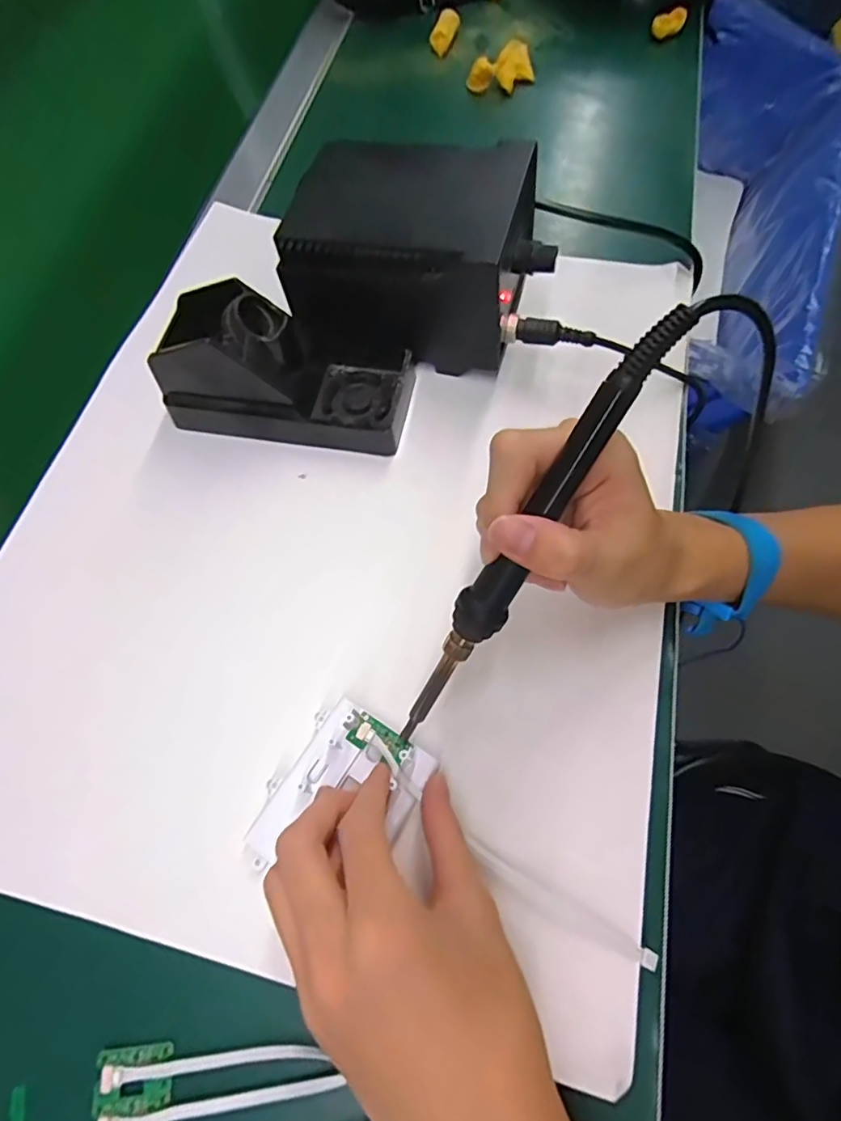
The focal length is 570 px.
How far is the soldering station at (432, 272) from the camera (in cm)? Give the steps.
Edges: (277, 255), (556, 255)
Physical size ≈ 18.4 cm
Apparent size = 556 − 277 = 279 px
Distance = focal length × physical size ÷ apparent size = 570 × 18.4 ÷ 279 = 37.6 cm
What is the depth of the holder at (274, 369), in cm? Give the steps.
Edges: (150, 354), (414, 389)
Physical size ≈ 16.6 cm
Apparent size = √((414 − 150)² + (389 − 354)²) = 266 px
Distance = focal length × physical size ÷ apparent size = 570 × 16.6 ÷ 266 = 35.6 cm
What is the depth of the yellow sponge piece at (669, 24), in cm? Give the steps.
Edges: (650, 30), (688, 15)
Physical size ≈ 4.0 cm
Apparent size = √((688 − 650)² + (30 − 15)²) = 41 px
Distance = focal length × physical size ÷ apparent size = 570 × 4.0 ÷ 41 = 55.6 cm
